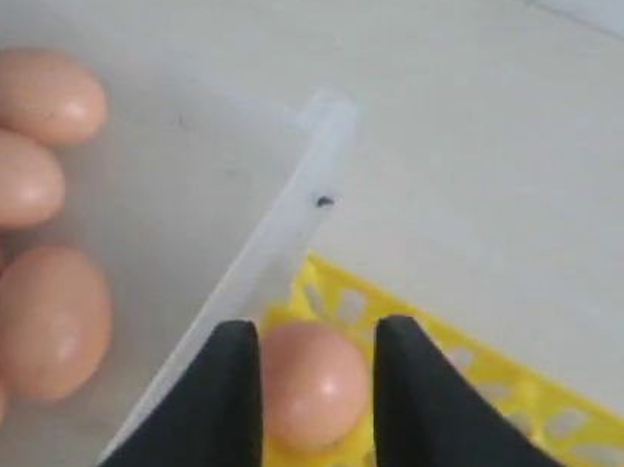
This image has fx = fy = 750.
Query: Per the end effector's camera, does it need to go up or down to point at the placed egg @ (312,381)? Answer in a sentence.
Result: It has to go down to point at the placed egg @ (312,381).
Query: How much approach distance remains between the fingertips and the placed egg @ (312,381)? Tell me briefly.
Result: 9.7 cm from the fingertips.
